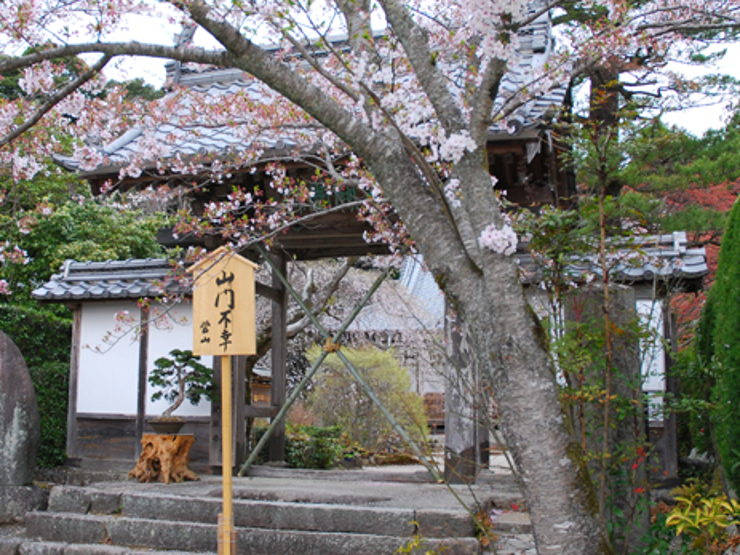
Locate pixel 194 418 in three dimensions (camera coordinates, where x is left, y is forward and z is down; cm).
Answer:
(175, 742, 139)

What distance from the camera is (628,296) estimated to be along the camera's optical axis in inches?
150

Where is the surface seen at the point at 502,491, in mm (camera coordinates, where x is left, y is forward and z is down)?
(-1016, 5994, 1650)

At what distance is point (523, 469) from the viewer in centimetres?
265

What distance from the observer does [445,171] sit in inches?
173

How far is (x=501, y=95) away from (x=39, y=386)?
5.81m

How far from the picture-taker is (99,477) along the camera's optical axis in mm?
7210

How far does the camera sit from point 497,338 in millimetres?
2709

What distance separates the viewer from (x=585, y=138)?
10.9ft

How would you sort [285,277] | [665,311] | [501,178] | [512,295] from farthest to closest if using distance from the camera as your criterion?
[285,277]
[501,178]
[665,311]
[512,295]

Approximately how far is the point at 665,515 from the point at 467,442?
337cm

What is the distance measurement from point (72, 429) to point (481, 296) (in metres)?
6.36

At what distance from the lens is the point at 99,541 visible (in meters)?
5.74

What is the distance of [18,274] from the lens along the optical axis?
1009 cm

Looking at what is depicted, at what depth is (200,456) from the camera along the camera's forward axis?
7.38 m

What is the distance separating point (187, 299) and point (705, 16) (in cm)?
515

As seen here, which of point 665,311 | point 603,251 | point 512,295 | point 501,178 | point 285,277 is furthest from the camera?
point 285,277

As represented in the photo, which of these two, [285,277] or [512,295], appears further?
[285,277]

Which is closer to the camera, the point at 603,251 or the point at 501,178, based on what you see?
the point at 603,251

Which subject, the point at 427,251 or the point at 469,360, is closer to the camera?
the point at 427,251

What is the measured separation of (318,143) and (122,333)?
3514 mm

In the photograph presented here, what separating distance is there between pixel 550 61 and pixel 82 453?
6083 mm

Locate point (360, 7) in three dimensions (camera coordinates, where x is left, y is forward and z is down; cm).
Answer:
(5, 383, -140)
